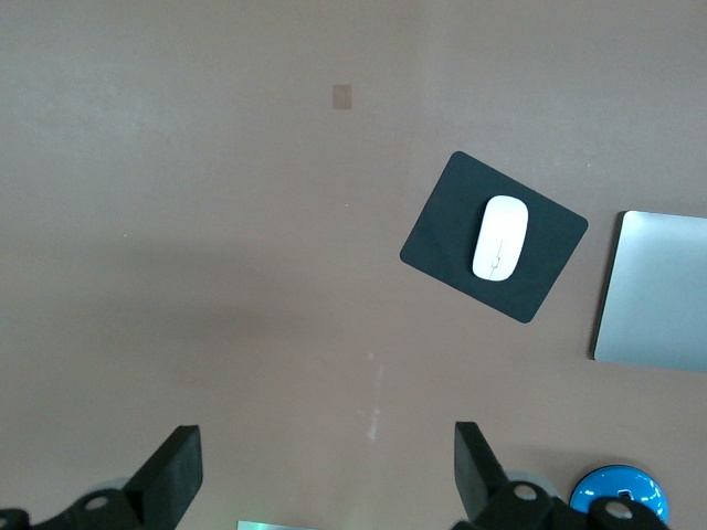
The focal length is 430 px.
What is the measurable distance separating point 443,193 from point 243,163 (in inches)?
10.61

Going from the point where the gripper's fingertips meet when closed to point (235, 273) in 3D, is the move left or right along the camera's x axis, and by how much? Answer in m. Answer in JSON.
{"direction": "left", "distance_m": 0.158}

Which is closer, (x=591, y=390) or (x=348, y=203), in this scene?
(x=348, y=203)

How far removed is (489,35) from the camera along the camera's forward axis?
1.755 ft

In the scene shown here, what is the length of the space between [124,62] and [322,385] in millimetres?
510

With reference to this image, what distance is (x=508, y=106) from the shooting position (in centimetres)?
55.0

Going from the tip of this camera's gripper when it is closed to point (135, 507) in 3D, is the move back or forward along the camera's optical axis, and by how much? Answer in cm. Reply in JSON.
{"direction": "back", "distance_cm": 5.4}

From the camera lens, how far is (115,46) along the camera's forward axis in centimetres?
54.6

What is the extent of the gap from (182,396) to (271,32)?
0.52 meters

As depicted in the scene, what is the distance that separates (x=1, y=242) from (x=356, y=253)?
497mm

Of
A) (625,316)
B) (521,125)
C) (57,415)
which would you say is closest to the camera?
(521,125)

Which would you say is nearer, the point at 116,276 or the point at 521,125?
the point at 521,125

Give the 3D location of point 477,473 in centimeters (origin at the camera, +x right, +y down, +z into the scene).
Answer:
(3.3, 5.6, 11.8)

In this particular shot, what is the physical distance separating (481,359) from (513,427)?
0.12m

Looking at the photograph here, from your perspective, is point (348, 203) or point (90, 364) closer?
point (348, 203)

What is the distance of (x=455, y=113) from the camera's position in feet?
1.81

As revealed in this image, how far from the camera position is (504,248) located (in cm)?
56.5

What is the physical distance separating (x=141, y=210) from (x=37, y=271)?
0.592ft

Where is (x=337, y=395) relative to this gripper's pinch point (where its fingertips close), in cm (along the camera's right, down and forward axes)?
(-1.8, 12.2, 46.1)

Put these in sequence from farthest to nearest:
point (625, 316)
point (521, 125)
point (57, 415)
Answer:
1. point (57, 415)
2. point (625, 316)
3. point (521, 125)

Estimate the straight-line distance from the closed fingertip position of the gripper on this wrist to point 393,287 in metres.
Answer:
0.44

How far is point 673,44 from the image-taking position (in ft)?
1.75

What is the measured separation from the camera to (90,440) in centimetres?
64.7

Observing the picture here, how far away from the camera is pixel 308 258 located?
1.938 ft

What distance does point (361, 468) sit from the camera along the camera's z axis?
2.119 ft

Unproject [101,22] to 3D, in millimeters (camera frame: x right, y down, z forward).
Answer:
(-326, -315, 541)

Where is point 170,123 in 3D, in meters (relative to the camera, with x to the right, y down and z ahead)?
(-0.246, -0.194, 0.562)
